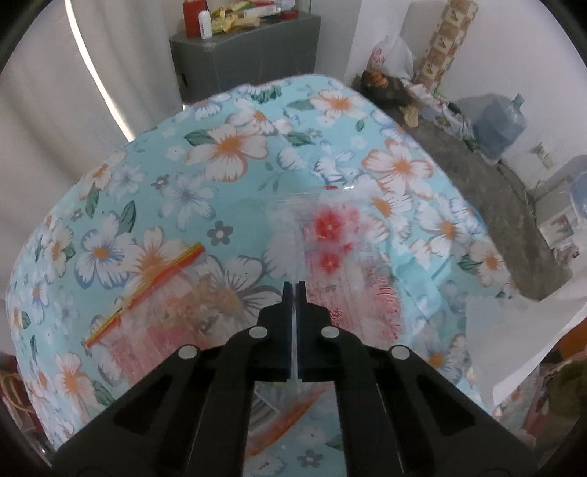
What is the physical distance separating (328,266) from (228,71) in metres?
0.719

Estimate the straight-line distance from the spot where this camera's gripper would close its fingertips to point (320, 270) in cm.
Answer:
2.5

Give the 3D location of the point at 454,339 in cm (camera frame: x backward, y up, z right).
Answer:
(-13.2, -8.5, 12.7)

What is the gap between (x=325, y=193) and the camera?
0.546 feet

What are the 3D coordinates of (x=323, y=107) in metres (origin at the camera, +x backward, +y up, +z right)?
(-0.221, 0.140, 0.031)

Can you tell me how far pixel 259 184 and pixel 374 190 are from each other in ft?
0.312

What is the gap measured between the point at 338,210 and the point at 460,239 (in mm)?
130

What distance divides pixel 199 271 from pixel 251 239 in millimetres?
42

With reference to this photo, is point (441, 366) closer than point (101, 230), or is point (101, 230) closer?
point (441, 366)

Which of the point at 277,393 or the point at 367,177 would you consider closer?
the point at 277,393

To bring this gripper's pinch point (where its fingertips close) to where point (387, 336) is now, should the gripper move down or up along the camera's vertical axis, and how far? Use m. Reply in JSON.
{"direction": "down", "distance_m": 0.035}

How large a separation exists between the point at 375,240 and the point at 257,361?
12.3 cm

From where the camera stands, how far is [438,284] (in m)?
0.154

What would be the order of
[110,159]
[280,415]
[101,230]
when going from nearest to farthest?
[280,415]
[101,230]
[110,159]

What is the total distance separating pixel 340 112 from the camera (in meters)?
0.220

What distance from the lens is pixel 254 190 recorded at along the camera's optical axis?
0.532 feet

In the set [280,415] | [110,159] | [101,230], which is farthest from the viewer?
[110,159]

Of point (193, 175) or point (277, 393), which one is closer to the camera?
point (277, 393)

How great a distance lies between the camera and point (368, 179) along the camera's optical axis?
0.184m

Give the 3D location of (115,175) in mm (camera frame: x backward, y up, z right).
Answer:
(-161, 56, -174)

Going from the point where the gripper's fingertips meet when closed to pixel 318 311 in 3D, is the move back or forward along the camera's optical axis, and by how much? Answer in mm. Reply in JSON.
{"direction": "back", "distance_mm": 37}

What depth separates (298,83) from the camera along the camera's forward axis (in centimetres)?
24.0

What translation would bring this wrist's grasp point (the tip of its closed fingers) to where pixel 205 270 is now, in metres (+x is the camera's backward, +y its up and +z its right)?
(-0.009, 0.011, -0.059)

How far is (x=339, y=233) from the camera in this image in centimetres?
15.6

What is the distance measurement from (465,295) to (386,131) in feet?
0.607

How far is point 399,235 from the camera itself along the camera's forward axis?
0.165 m

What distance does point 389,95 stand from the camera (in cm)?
84.8
